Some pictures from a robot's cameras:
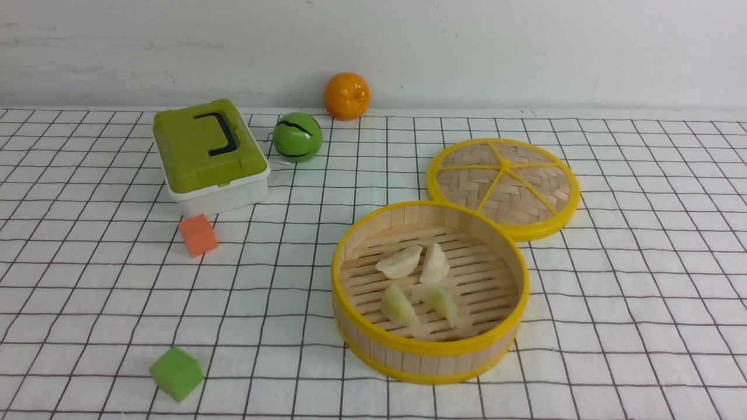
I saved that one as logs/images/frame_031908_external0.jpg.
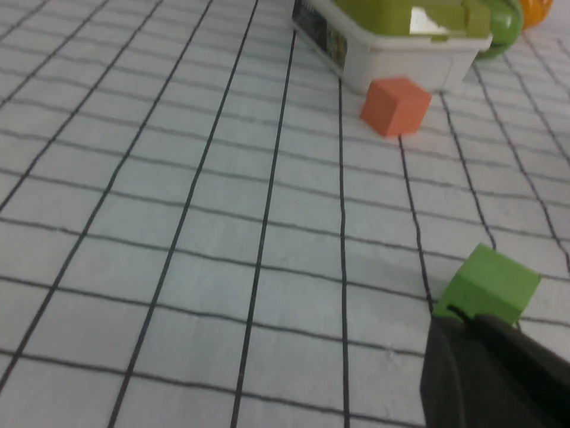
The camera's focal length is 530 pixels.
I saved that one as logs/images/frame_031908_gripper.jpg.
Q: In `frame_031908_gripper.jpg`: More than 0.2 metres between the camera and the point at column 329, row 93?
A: yep
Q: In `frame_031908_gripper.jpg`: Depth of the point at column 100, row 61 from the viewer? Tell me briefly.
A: Roughly 0.432 metres.
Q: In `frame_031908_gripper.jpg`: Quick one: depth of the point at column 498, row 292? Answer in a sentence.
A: It's 0.259 metres away.
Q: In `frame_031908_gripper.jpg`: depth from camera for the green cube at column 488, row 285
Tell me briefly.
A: Somewhere near 0.262 metres.
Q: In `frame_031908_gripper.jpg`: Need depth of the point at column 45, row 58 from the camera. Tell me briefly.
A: Maybe 0.418 metres.
